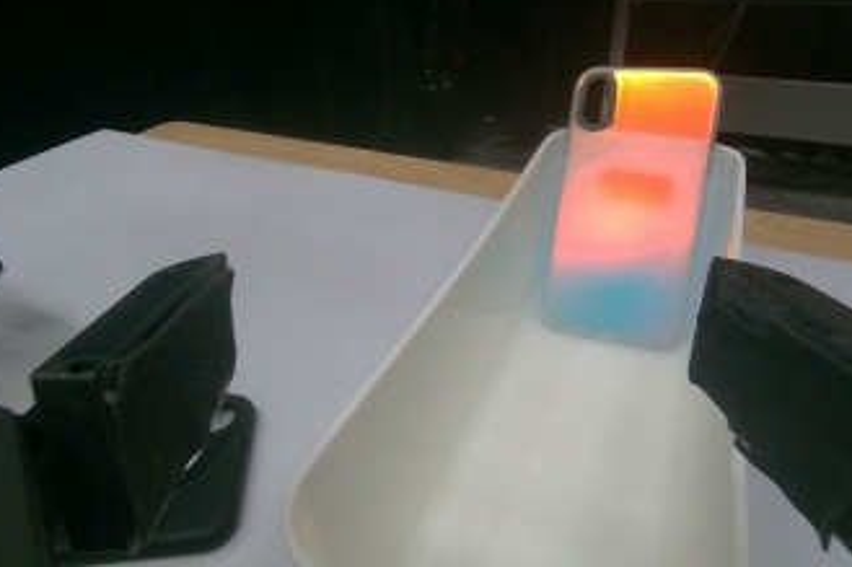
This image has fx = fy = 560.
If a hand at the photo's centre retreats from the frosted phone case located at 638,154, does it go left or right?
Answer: left
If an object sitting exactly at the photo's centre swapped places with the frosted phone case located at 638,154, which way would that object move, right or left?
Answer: right
